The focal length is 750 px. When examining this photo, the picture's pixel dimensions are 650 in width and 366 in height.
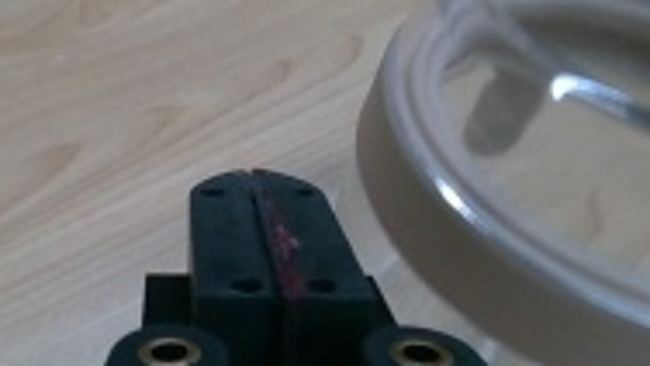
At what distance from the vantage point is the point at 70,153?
0.714 ft

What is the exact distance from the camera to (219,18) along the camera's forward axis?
0.277 meters

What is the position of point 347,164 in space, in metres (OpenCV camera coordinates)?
(0.006, -0.006, 0.240)

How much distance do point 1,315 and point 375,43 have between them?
6.64 inches

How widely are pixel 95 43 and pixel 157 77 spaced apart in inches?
1.09

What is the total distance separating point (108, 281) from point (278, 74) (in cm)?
10.3

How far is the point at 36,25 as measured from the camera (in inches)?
10.00

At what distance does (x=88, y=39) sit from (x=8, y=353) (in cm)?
12.4

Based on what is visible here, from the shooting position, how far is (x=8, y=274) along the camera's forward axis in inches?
7.29

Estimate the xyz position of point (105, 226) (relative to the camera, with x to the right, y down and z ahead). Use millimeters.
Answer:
(-61, 12, 203)

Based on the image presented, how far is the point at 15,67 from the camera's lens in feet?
0.780

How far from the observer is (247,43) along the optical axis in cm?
27.1

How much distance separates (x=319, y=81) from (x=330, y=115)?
0.018 metres

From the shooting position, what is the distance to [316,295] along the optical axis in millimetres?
80

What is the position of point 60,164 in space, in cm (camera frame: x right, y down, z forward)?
(-7.9, -0.6, 21.4)

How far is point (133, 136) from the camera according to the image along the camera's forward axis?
228mm

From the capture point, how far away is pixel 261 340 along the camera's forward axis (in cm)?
8.0
